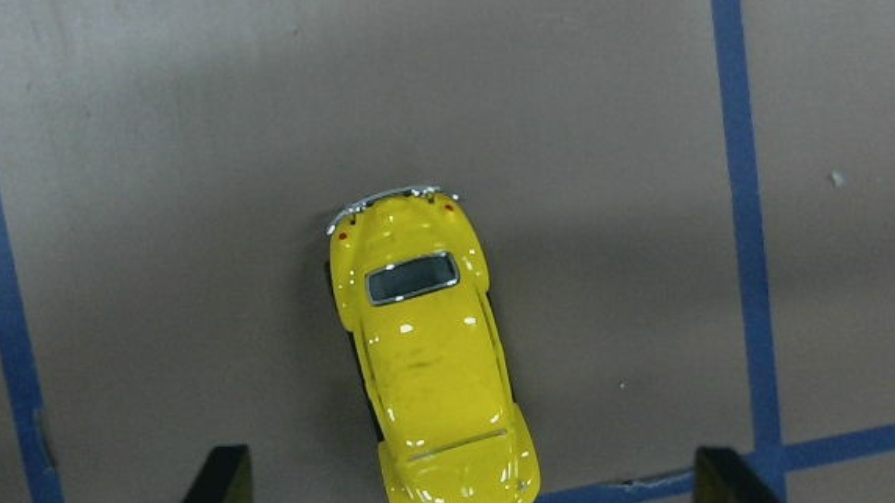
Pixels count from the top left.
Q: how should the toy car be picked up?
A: grip it gently across its sides near the middle, and keep clear of the thin bumper.
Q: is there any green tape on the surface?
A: no, the tape on the surface is blue.
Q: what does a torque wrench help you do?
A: it helps you tighten a bolt or nut to a specific torque so it isn't too loose or too tight.
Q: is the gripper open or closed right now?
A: it's open, with the two dark fingertips well apart.
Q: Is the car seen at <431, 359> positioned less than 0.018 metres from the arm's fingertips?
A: No.
